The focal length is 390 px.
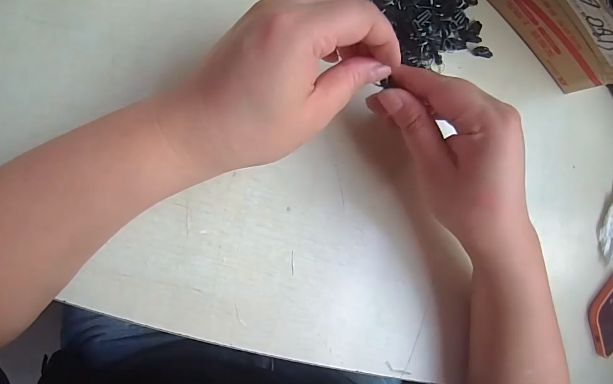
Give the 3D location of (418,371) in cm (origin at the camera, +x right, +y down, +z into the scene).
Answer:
(8.5, 13.2, 26.5)

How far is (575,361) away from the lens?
12.48 inches

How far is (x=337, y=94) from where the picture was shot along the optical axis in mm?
185

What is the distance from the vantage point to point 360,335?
25.4 cm

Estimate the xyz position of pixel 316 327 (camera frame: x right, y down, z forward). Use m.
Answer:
(0.006, 0.088, 0.247)

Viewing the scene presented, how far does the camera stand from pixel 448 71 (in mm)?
279

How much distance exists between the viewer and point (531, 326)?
21.2 centimetres

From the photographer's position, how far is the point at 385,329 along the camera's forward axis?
26.0 cm

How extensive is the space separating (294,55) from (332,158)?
0.359 feet

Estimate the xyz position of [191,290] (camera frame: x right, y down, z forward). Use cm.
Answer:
(-7.1, 5.8, 22.8)

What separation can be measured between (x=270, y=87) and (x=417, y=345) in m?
0.21

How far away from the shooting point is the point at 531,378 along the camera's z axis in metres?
0.21

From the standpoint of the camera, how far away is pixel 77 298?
8.23 inches

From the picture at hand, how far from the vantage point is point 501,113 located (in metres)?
0.18

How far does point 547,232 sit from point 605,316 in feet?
0.42

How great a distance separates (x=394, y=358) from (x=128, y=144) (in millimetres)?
224
